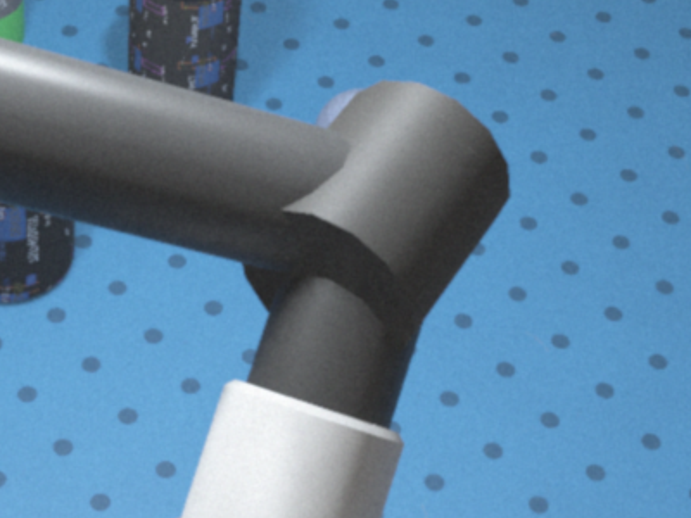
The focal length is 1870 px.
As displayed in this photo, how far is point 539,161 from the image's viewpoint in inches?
53.54

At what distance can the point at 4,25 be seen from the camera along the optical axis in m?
1.348

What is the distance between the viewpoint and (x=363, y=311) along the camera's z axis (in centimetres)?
64.6

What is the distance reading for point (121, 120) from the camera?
0.617 meters

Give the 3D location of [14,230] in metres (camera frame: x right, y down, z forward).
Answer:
(-0.207, -0.018, 1.168)

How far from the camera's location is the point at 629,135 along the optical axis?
138.6cm

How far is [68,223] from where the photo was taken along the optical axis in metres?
1.207

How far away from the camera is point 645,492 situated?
3.888 ft

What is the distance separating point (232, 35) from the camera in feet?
4.134

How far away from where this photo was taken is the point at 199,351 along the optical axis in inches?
47.99
